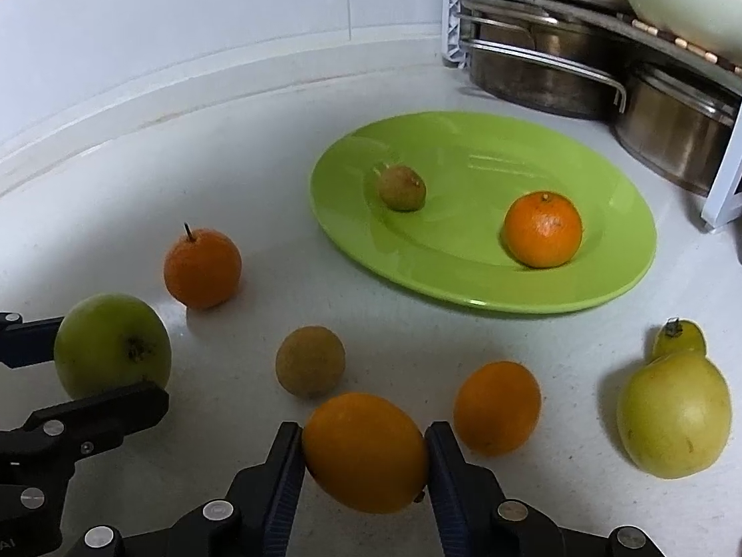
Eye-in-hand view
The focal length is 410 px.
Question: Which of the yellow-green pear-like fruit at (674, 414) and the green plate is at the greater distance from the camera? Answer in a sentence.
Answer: The green plate is further away.

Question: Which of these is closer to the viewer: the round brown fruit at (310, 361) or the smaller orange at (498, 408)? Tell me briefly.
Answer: The smaller orange, it seems.

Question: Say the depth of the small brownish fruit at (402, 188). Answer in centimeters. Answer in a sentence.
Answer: It's 22.4 cm away.

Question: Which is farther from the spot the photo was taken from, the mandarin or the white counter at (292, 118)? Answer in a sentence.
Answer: I think the white counter.

